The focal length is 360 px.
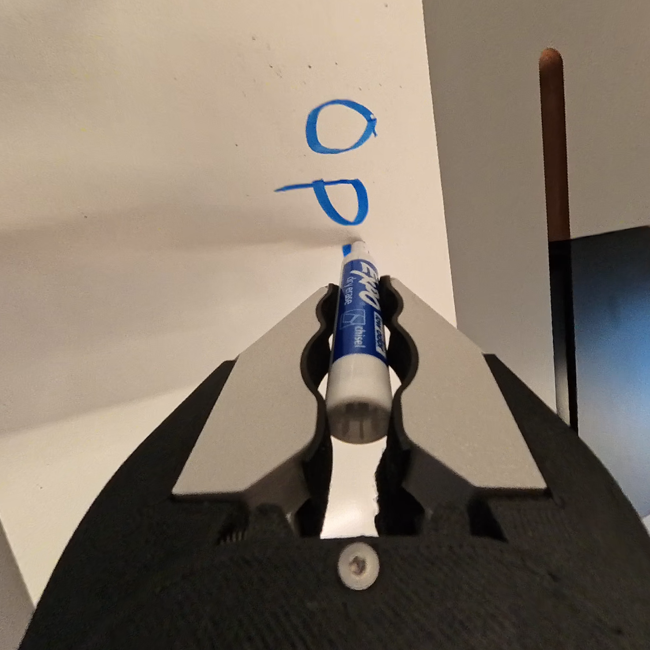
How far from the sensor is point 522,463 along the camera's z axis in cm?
6.5

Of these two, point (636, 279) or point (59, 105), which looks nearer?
point (59, 105)

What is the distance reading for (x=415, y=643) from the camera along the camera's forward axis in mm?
43

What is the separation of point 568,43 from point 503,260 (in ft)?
0.469

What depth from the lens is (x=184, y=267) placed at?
0.555 feet

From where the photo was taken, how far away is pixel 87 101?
15.1 centimetres

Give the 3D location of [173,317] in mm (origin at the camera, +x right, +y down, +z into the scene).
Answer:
(-67, -4, 171)

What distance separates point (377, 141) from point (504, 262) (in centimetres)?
10.8

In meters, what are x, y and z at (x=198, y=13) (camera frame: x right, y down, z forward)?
(-0.053, -0.132, 0.156)

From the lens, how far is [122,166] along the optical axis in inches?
6.21

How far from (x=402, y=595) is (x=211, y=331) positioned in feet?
0.483

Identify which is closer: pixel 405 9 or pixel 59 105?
pixel 59 105

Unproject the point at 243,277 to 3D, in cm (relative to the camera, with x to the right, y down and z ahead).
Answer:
(-3.8, -2.3, 17.6)

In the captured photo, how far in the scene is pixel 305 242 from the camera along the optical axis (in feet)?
0.594

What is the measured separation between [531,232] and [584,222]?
4.9cm

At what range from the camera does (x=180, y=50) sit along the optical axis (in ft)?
0.513

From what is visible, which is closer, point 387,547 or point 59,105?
point 387,547

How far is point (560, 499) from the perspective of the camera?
0.058 metres

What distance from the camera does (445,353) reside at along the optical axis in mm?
93

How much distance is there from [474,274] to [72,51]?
214 mm

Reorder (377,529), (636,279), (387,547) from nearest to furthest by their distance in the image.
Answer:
(387,547) → (377,529) → (636,279)

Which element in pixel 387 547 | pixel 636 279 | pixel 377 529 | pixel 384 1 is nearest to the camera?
pixel 387 547

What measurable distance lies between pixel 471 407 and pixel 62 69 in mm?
191
